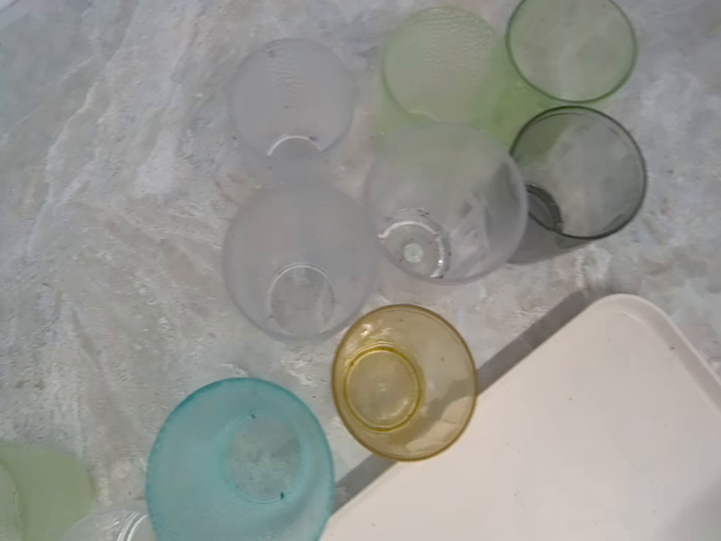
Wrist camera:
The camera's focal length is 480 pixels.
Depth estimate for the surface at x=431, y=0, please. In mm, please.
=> 405 millimeters
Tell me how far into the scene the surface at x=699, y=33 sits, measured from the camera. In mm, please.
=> 417 millimeters
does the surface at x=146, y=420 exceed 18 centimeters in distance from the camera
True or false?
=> true
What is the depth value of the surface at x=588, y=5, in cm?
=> 32.3 centimeters
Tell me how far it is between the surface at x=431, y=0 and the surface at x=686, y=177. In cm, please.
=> 22.3 centimeters
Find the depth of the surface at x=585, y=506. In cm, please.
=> 31.5 centimeters
